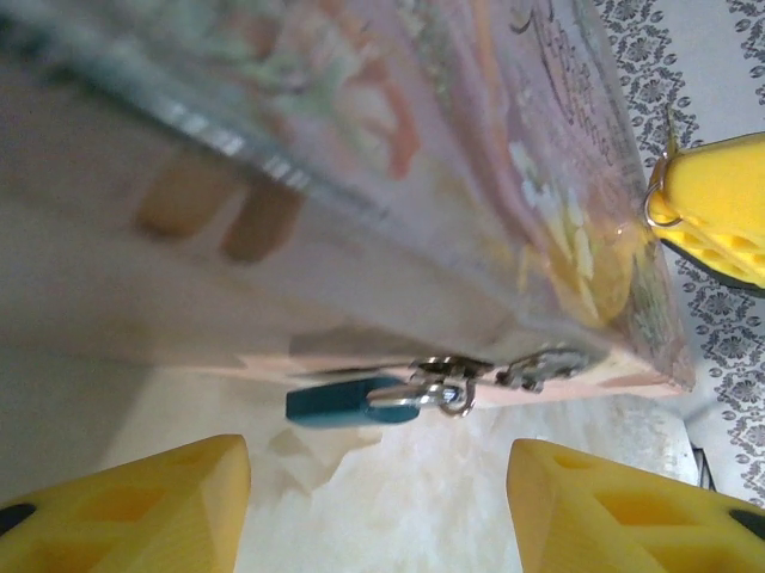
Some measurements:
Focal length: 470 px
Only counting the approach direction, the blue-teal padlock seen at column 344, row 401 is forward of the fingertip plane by 0.5 in.
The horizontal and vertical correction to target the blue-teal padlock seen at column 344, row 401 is 0.3 in to the left and 0.2 in up.
